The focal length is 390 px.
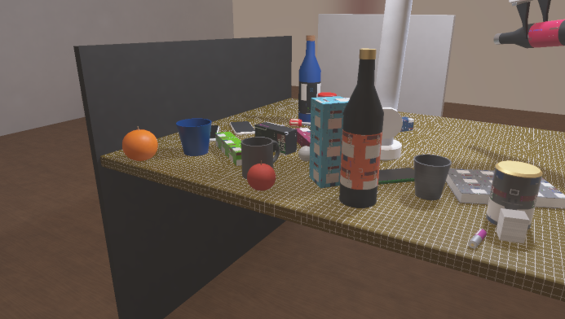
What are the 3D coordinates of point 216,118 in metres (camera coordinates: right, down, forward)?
(-0.237, -0.149, 1.417)

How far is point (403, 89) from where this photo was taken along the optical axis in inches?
88.68

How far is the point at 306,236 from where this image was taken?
1875 mm

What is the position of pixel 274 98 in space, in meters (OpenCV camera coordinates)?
(-0.035, -0.271, 1.716)

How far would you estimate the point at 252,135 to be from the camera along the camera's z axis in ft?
4.068

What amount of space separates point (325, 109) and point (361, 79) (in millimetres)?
115

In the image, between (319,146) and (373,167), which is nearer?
(373,167)

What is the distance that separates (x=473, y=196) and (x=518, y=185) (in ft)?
0.447

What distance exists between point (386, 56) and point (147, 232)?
0.882 m

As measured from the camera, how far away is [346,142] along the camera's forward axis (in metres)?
0.734

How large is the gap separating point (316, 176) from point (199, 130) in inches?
13.78

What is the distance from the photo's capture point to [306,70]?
1298 millimetres

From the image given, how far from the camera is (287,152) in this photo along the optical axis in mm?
1060

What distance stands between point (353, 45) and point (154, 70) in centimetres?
149.6

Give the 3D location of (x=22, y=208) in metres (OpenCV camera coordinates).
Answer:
(-1.390, 0.263, 2.171)

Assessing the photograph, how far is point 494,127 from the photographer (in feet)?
4.404

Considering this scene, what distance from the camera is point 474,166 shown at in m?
0.978

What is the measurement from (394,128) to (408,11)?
0.943 ft

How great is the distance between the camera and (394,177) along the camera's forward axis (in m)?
0.886
